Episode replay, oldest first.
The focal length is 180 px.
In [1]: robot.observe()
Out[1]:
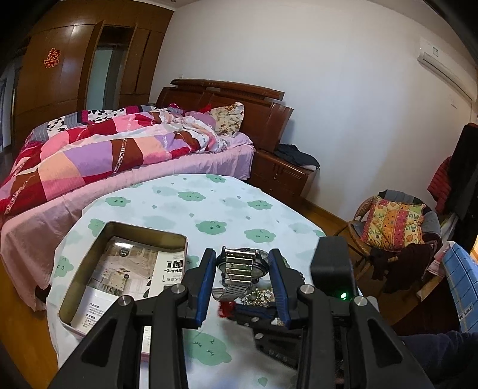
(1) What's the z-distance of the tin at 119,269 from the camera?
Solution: 23.1 cm
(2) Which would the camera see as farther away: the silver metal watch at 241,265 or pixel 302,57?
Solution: pixel 302,57
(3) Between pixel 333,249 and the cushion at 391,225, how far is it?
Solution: 105.2 cm
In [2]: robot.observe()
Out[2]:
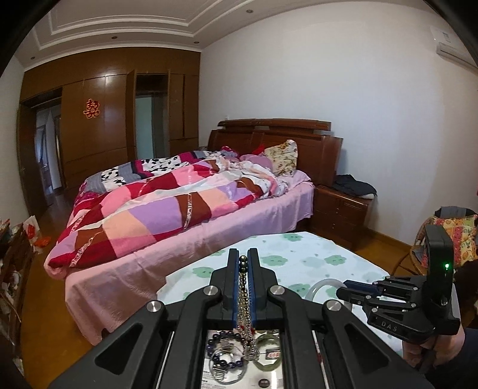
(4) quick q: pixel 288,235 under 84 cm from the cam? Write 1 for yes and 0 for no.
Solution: 1
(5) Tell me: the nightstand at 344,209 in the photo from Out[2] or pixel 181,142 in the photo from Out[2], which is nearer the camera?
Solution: the nightstand at 344,209 in the photo from Out[2]
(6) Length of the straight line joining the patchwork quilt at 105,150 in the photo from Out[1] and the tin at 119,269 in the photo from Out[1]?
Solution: 72.8 cm
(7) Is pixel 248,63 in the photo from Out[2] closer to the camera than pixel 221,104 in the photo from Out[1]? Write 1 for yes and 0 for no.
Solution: 0
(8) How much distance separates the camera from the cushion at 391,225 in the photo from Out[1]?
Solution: 79.9 cm
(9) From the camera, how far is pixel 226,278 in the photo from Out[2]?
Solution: 8.7 cm
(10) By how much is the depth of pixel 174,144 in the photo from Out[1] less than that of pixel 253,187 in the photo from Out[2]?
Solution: 24.0 cm
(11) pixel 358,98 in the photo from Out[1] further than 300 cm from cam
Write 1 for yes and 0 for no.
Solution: 0
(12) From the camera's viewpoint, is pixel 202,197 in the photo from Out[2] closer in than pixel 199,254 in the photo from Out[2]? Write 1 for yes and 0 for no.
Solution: 0
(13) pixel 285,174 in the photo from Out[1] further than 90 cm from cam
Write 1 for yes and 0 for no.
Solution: 1
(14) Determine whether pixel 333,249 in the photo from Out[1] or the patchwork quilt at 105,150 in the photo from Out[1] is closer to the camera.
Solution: pixel 333,249 in the photo from Out[1]
